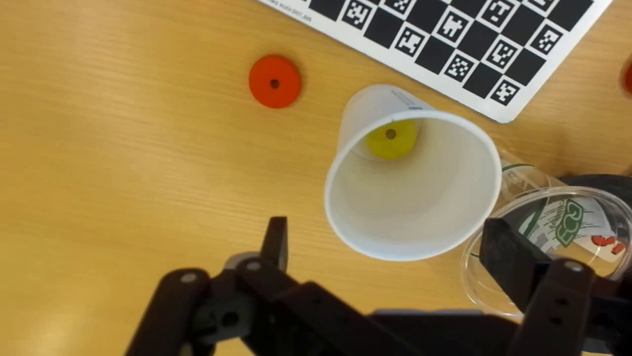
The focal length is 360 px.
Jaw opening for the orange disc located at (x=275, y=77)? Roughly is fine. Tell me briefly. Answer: 4 cm wide.
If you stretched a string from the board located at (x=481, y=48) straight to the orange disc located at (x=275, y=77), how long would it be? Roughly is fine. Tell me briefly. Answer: 14 cm or so.
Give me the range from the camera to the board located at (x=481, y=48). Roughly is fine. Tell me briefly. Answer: 24 cm or so.
